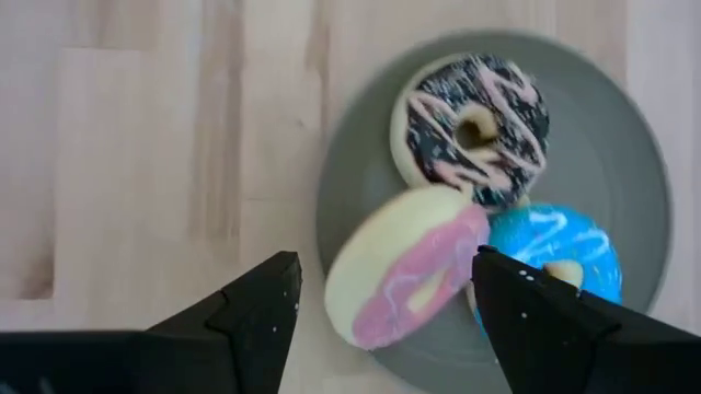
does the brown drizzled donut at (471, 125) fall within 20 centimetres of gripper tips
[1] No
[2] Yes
2
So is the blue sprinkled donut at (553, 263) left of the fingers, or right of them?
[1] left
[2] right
2
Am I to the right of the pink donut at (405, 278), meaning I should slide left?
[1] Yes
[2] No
2
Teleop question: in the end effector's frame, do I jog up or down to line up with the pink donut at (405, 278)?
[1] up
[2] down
2
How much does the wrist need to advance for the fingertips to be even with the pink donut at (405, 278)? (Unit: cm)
2.4 centimetres
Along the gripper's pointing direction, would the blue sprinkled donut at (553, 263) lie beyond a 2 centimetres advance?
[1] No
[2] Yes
2
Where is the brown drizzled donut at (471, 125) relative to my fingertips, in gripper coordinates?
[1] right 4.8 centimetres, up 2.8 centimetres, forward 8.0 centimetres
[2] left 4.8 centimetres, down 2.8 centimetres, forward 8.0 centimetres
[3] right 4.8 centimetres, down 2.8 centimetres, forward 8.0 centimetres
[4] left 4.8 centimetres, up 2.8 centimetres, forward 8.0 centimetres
1
